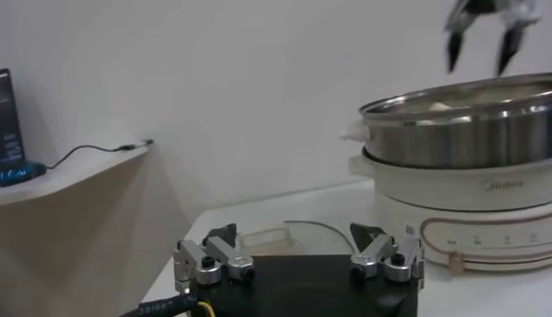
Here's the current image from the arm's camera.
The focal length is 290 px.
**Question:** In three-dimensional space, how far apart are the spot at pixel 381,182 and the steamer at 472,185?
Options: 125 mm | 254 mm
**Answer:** 125 mm

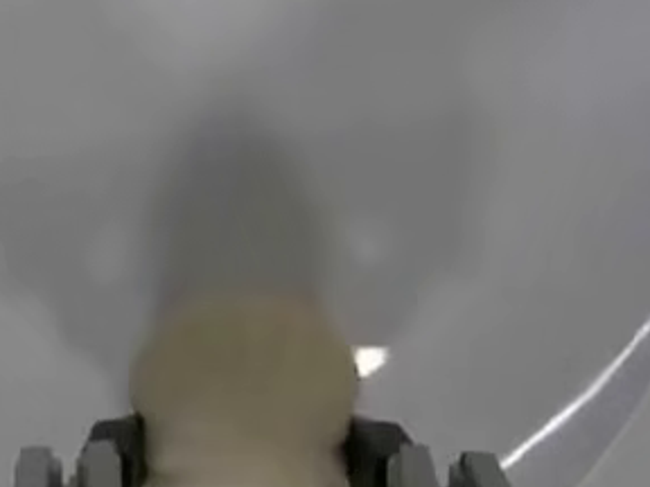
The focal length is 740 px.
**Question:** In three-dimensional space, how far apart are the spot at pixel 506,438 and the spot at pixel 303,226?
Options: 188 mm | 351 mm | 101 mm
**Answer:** 101 mm

